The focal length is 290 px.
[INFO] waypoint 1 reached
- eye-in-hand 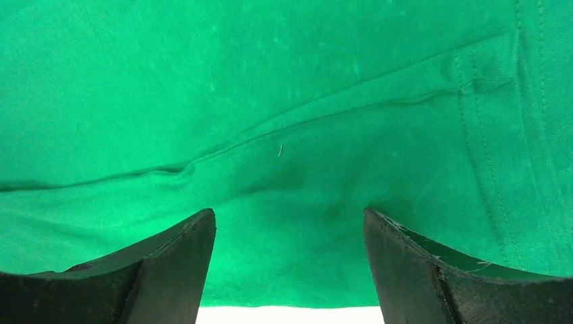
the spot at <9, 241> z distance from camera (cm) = 25.3
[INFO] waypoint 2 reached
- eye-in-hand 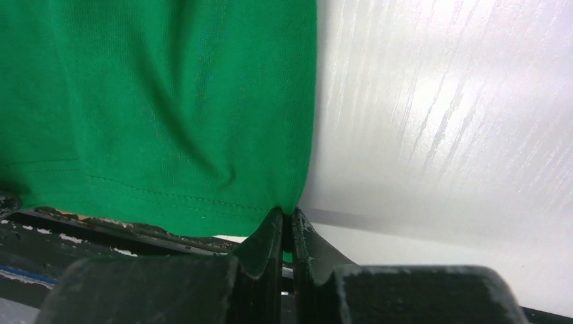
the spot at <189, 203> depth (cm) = 15.0
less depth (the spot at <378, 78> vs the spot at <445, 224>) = spot at <378, 78>
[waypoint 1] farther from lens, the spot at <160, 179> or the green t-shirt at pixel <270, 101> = spot at <160, 179>
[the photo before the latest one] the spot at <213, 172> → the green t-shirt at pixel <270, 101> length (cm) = 5.7
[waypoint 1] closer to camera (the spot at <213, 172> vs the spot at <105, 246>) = spot at <213, 172>
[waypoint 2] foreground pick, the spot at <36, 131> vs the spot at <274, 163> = spot at <274, 163>
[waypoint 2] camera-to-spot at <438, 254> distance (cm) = 14.8
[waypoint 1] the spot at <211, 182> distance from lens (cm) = 17.7
